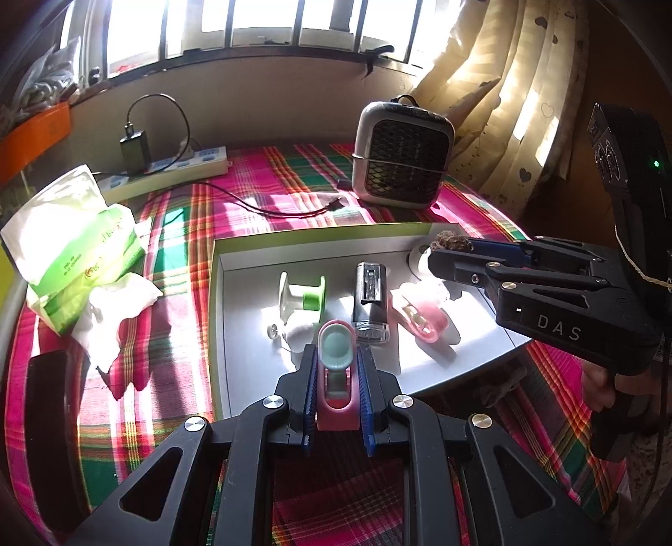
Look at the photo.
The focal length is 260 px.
When pixel (332, 324) and pixel (415, 441) are compared by camera distance, the farther is pixel (332, 324).
The additional distance from the camera to pixel (256, 229), beyond pixel (230, 347), is 8.9 cm.
Taking depth into account, pixel (230, 347) and pixel (415, 441) are 14.0 cm apart.
The estimated depth of pixel (376, 180) from the camera is 28.7 cm.
Measured from the camera, the closer of pixel (324, 332) and pixel (307, 272) is pixel (324, 332).
